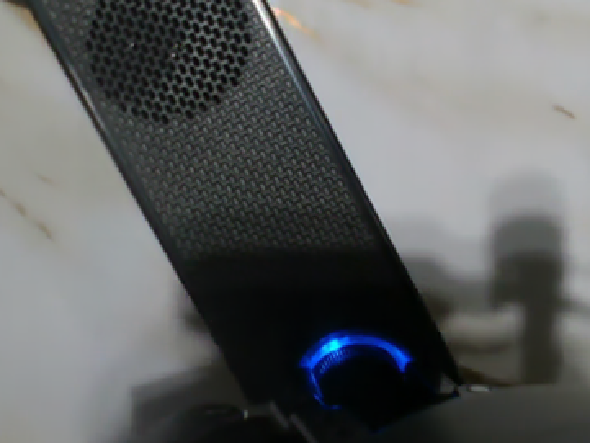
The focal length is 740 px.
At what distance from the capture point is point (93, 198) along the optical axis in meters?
0.26

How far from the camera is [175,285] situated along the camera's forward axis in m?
0.27

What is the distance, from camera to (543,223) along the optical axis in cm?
27.5

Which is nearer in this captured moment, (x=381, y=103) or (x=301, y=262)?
(x=301, y=262)

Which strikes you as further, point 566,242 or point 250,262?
point 566,242

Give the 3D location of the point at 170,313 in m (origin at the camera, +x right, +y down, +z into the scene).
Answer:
(-0.045, 0.033, 0.267)

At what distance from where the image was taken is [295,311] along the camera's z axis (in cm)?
20.3

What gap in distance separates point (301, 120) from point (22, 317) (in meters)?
0.14

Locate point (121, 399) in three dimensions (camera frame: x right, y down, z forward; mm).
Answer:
(-64, 66, 268)

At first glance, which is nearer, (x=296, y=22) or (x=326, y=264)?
(x=326, y=264)

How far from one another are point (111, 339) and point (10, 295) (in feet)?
0.13

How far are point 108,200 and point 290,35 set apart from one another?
0.09 metres

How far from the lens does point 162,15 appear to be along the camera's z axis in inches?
7.44

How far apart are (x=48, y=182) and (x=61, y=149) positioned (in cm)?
1.3

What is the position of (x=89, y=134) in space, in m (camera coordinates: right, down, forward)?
(-0.073, -0.031, 0.259)

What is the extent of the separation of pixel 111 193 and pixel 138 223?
0.046 ft

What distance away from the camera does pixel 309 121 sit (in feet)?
0.64

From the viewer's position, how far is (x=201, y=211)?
196 mm

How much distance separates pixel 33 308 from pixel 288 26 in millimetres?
137

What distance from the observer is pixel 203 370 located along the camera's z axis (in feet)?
0.88

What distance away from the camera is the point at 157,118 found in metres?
0.19
